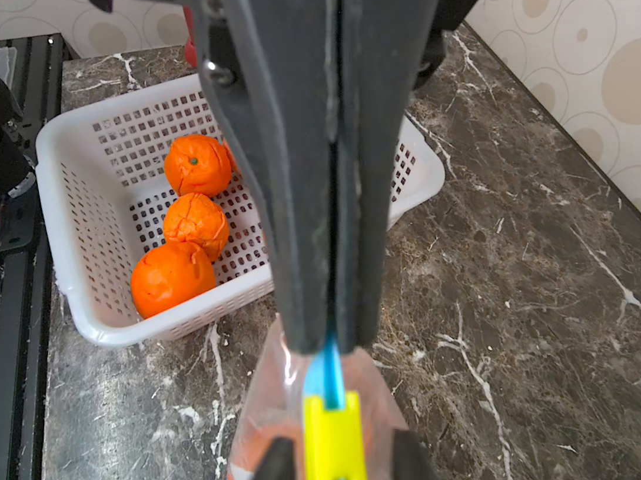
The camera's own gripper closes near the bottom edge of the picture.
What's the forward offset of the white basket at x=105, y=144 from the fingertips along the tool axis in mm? About 362 mm.
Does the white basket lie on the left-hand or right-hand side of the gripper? Left.
